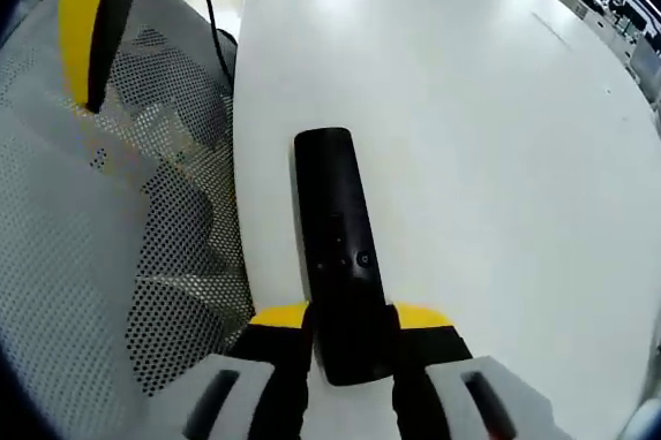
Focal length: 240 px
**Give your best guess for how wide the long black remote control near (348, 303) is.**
38 millimeters

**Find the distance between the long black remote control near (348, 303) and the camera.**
114 millimeters

